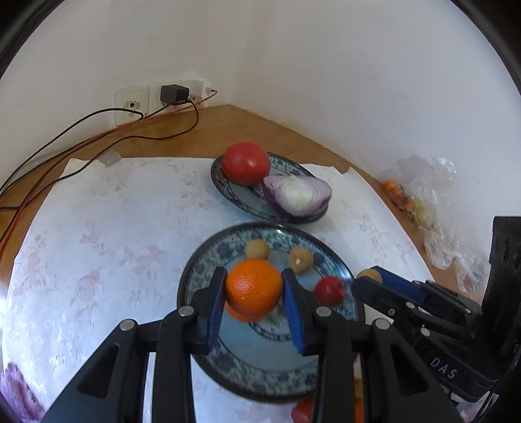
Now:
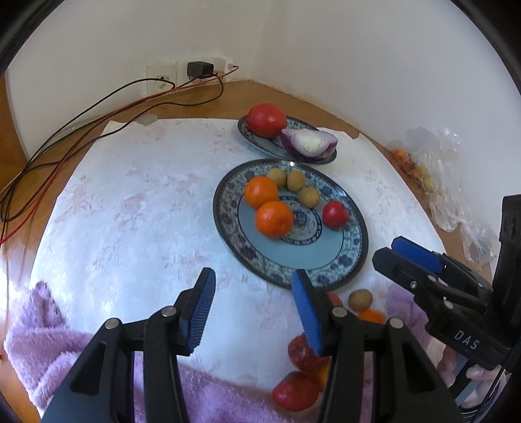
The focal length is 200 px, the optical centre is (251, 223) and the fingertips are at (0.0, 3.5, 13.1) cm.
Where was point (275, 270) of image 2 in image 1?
[257, 378]
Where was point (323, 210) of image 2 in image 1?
[315, 287]
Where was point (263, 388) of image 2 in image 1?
out of view
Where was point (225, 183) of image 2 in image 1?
[193, 266]
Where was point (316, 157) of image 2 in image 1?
[305, 216]
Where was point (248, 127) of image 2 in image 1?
[224, 172]
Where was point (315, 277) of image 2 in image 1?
[304, 377]
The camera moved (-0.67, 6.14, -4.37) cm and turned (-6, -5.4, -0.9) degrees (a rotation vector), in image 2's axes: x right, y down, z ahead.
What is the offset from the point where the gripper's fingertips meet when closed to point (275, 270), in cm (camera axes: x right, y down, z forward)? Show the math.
Same point in image 1: (257, 378)
Lens distortion: too large to triangulate
Estimated depth: about 16.9 cm
Right of the camera = (x - centre x) * depth / focal length = (275 - 251) * 16.9 / 200 = 2.0 cm
Down from the camera = (y - centre y) * depth / focal length = (270 - 223) * 16.9 / 200 = 4.0 cm
Offset = (right, down, depth) - fingertips = (2.0, 4.0, 16.9) - (0.0, 3.5, 13.1) = (2.0, 0.5, 3.8) cm
Between the fingers? no
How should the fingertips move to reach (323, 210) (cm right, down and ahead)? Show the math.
Same point in image 1: (315, 287)
Lens distortion: too large to triangulate
Estimated depth: about 21.2 cm
Right of the camera: about 8.0 cm
Down from the camera: about -1.4 cm
Offset = (right, down, depth) - fingertips = (8.0, -1.4, 21.2) - (0.0, 3.5, 13.1) = (8.0, -4.9, 8.1) cm
Between the fingers? no
